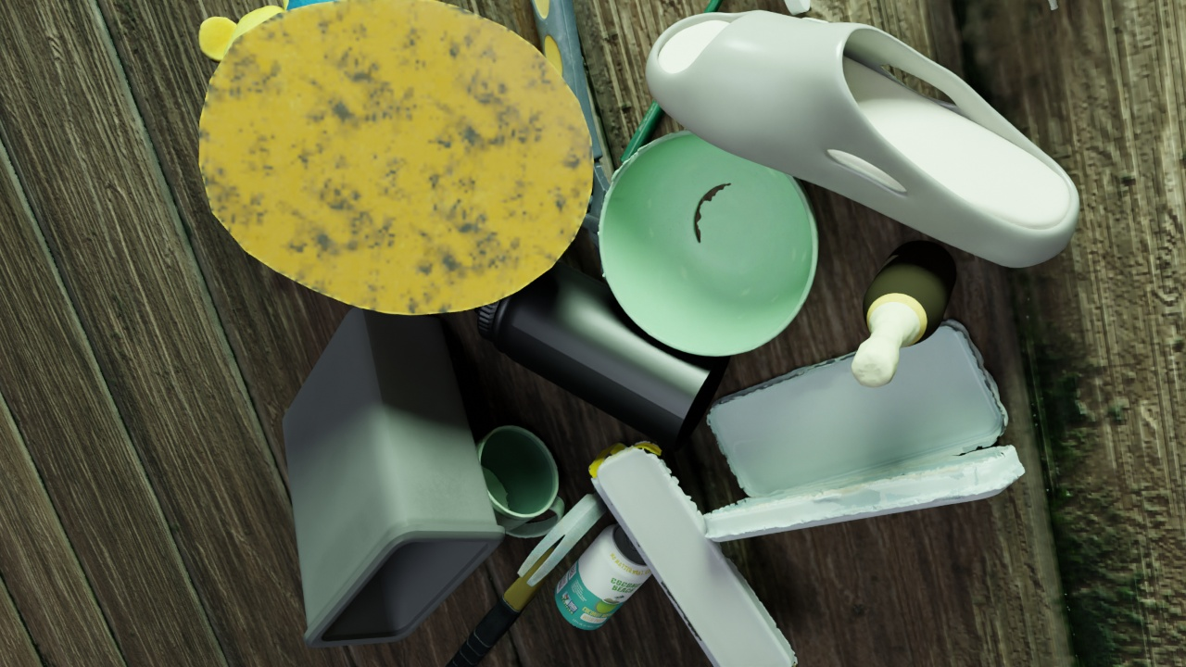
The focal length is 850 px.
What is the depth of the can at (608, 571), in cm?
74.0
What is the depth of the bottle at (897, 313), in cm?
48.7
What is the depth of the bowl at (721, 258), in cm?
57.9
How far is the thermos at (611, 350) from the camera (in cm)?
64.9
